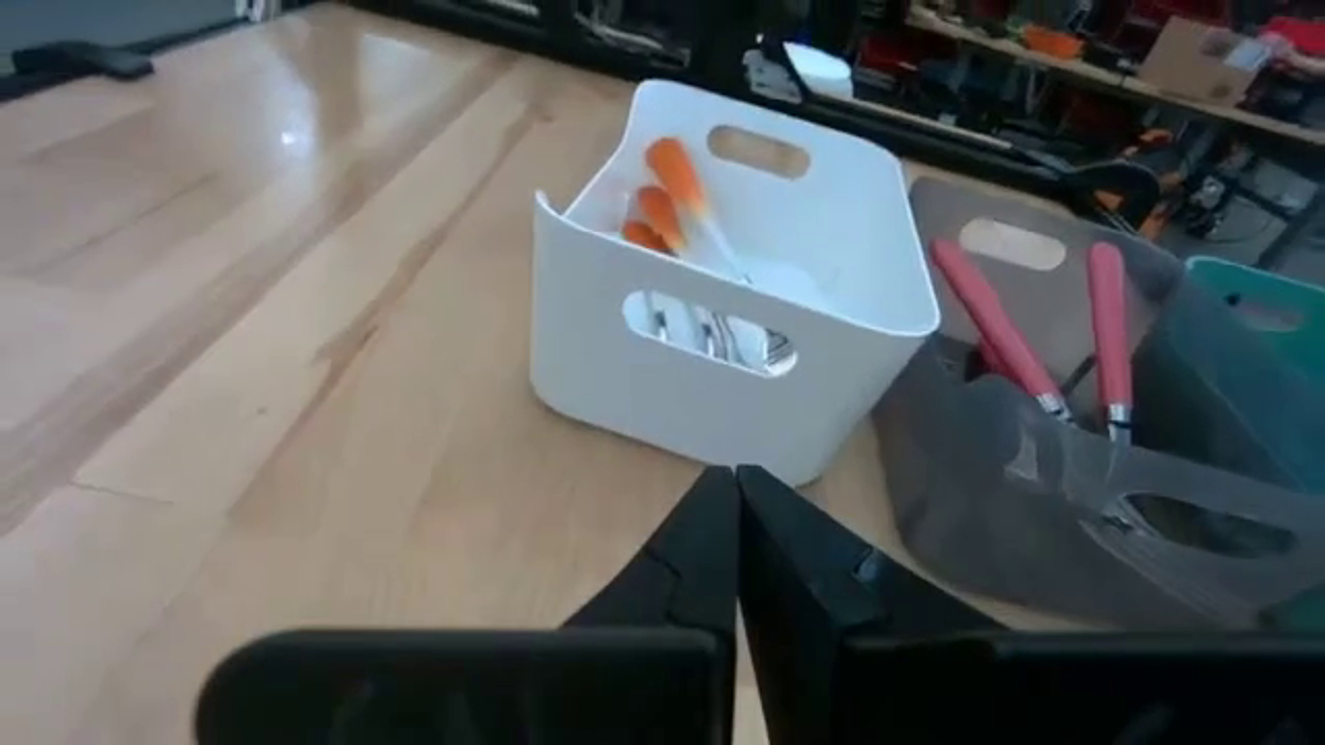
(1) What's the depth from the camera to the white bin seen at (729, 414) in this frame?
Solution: 229mm
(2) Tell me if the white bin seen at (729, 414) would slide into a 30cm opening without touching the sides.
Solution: yes
